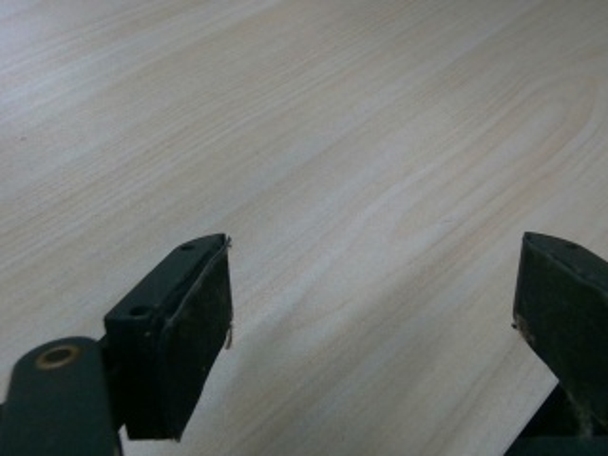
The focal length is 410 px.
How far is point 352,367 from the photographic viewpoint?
0.12 m

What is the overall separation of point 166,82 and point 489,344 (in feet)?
0.52

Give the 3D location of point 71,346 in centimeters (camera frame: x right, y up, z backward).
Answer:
(-3.5, -1.8, -6.6)

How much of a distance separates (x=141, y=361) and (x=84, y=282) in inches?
3.19

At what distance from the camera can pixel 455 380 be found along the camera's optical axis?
11.8 centimetres

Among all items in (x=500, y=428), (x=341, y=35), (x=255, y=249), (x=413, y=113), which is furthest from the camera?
(x=341, y=35)

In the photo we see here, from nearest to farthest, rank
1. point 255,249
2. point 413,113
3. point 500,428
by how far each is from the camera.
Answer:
point 500,428
point 255,249
point 413,113

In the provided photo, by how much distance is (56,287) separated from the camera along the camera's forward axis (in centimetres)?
13.3

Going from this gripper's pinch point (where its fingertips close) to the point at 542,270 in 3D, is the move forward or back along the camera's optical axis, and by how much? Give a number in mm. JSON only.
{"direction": "back", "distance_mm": 31}

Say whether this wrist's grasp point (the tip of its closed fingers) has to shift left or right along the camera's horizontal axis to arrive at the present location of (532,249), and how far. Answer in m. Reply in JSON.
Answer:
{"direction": "right", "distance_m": 0.028}

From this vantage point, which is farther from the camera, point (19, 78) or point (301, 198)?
point (19, 78)

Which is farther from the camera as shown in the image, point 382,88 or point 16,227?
point 382,88

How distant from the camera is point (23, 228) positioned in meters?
0.14

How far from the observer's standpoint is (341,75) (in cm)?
17.6

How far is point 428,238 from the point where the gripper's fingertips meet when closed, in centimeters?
3.6

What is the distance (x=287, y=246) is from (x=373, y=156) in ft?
0.16

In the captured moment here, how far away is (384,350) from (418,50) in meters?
0.14

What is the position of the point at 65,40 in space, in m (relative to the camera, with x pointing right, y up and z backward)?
(-0.102, 0.081, -0.187)

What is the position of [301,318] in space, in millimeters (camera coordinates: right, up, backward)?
(-1, -28, -127)

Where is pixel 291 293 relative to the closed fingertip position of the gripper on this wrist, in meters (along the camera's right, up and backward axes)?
(-0.024, -0.013, -0.019)

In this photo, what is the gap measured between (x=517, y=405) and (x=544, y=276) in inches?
2.19

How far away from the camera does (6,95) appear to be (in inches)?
6.74

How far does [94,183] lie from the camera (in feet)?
0.50

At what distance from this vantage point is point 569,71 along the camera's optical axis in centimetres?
17.8

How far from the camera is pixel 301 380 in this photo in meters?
0.12

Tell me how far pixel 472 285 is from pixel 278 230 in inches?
2.64

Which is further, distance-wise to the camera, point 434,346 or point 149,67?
point 149,67
